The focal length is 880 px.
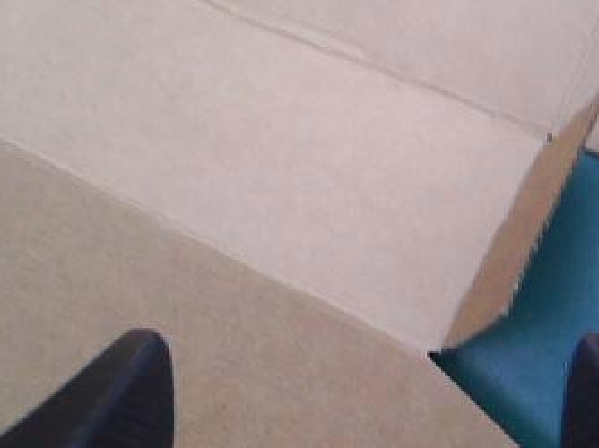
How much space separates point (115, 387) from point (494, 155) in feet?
0.895

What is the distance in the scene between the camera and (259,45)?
40.0cm

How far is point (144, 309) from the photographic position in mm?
384

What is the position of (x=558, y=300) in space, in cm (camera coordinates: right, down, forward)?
(9.9, 2.9, 33.5)

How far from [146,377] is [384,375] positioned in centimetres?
24.9

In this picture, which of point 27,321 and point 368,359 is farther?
point 27,321

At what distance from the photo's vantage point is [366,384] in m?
0.351

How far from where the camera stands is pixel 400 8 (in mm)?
378

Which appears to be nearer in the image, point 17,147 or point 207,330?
point 207,330

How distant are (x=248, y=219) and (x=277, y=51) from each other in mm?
78

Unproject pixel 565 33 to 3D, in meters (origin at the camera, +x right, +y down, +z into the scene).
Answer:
(0.108, -0.077, 0.349)

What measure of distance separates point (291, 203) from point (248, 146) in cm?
3.5

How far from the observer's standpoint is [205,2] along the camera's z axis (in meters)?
0.414

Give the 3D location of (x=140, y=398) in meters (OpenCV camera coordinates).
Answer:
(-0.019, 0.021, 0.109)

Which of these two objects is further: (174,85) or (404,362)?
(174,85)

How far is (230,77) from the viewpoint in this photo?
1.322 feet

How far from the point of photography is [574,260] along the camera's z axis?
0.335 meters

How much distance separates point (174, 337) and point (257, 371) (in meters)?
0.039

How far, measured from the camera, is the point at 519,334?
1.113 feet

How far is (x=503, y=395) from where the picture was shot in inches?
13.31

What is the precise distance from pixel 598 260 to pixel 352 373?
0.105 metres
